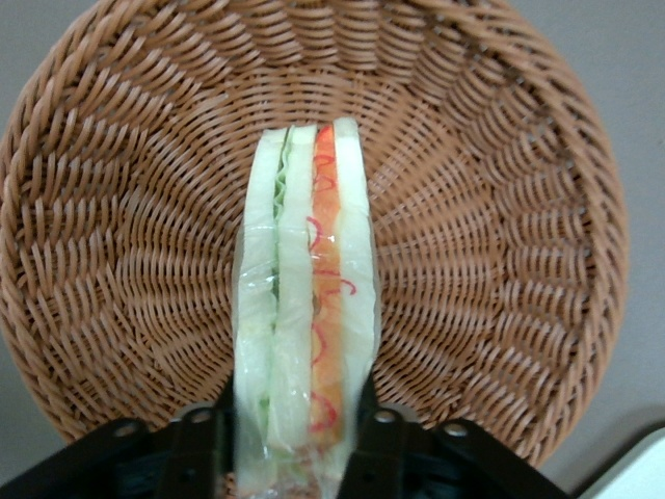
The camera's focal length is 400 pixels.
Operator: What distance separates the round reddish-brown woven basket at (x=499, y=208) from the camera? Roughly is fine. Write numbers in words.
Robot: two hundred fourteen millimetres
Operator: closer to camera: pixel (x=422, y=340) or the sandwich at (x=308, y=301)?
Robot: the sandwich at (x=308, y=301)
Operator: Find the depth of pixel (x=300, y=456). Roughly is fine. Write numbers in words.
Robot: one hundred twenty-eight millimetres
Operator: What's the range from the camera to pixel (x=295, y=357)? Roughly is fine. Write numbers in words.
Robot: one hundred thirty-four millimetres
Operator: What distance separates pixel (x=83, y=465) from the camera? Roughly is fine. Write numbers in words.
Robot: ninety-five millimetres
Operator: Report the depth value at pixel (x=96, y=86). Roughly is fine. Write numbers in words.
Robot: one hundred seventy-seven millimetres
Operator: Of pixel (x=133, y=17) and pixel (x=180, y=385), which is a longer way from the camera?
Robot: pixel (x=180, y=385)
